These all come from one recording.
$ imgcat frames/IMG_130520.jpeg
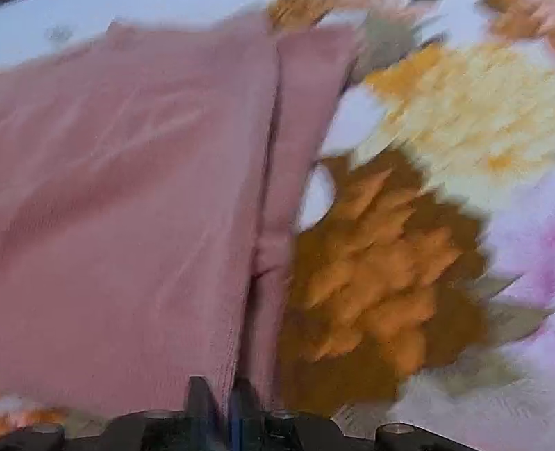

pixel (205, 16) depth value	36.5 cm
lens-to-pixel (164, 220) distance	22.6 cm
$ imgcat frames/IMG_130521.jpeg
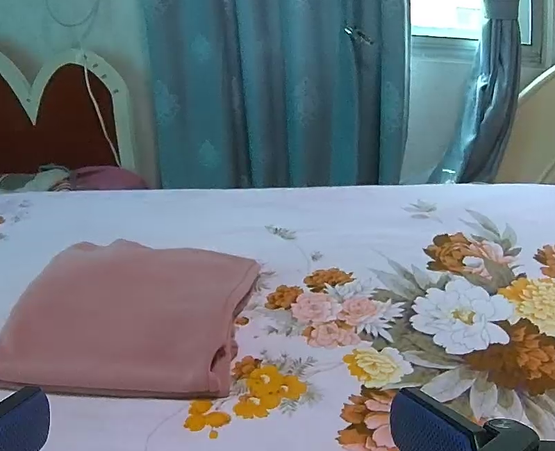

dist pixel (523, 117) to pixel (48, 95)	163.2 cm
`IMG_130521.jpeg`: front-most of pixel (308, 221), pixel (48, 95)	Pixel (308, 221)
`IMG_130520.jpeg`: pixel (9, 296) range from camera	21.6 cm
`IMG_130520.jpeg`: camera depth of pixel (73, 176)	26.2 cm
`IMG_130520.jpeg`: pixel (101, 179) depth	25.4 cm
